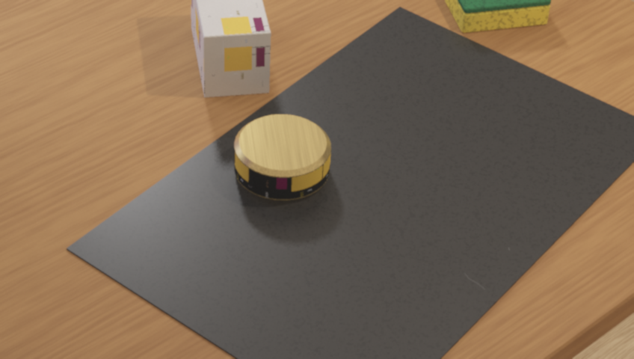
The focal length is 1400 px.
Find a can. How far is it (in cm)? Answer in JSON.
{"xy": [282, 157], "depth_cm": 121.4}
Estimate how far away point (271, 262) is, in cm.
116.6
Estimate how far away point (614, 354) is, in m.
2.062
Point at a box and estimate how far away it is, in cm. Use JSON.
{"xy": [232, 46], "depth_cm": 129.8}
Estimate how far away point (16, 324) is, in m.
1.103
